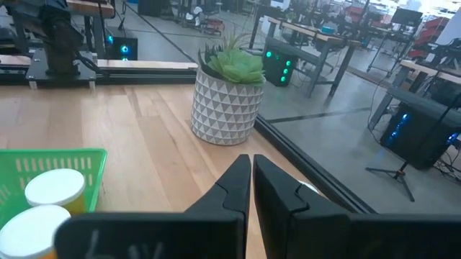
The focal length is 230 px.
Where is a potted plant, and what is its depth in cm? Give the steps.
Position in the image: (227, 93)
Edge pixels: (222, 145), (235, 35)
Size in the image = sqrt((235 - 222)^2 + (145 - 35)^2) = 111 px
True size ≈ 20.6 cm
Distance = focal length * true size / size in the image = 230 * 20.6 / 111 = 42.7 cm
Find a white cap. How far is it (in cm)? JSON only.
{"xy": [55, 188], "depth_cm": 21.9}
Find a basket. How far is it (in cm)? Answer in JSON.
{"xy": [24, 162], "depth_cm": 26.2}
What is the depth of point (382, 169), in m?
2.256
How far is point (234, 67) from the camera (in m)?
0.386
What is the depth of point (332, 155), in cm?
231.5
